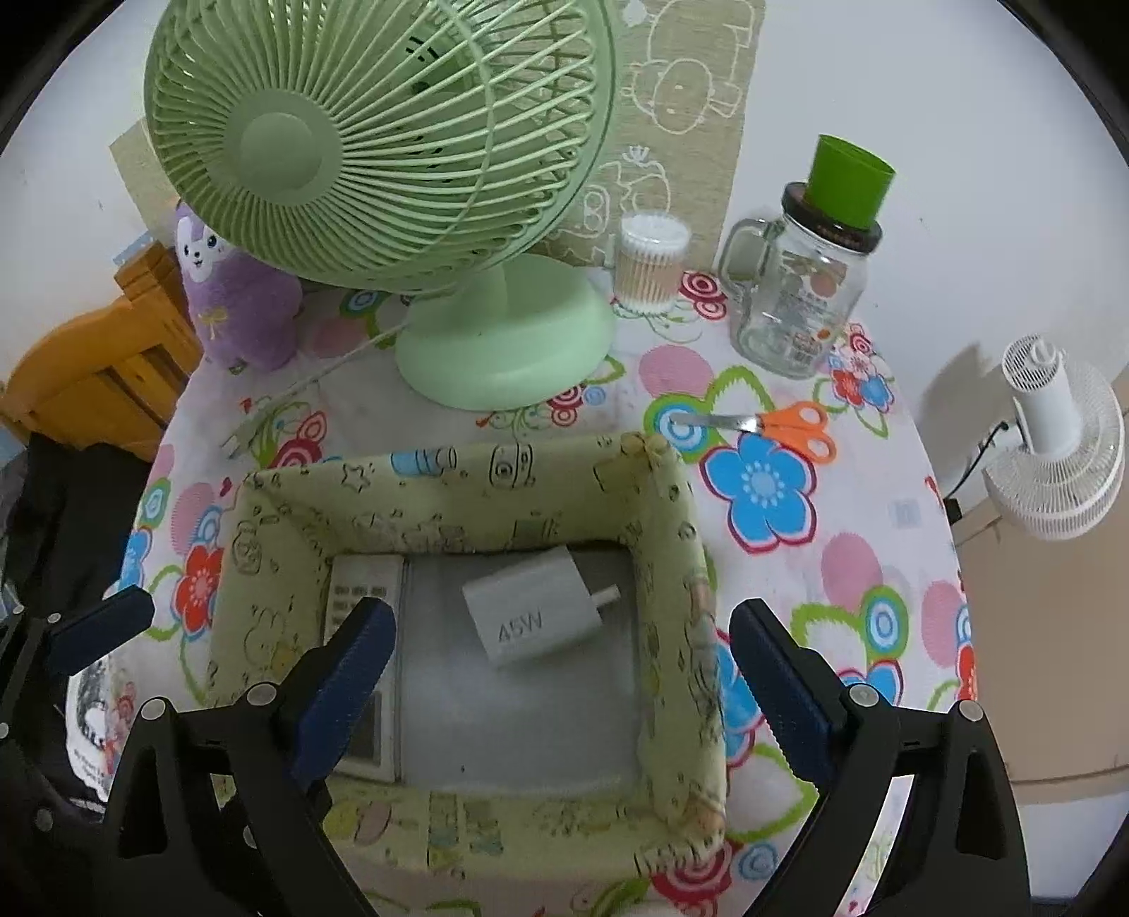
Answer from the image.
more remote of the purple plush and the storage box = The purple plush.
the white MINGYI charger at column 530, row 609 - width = 55 mm.
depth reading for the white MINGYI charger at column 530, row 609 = 195 mm.
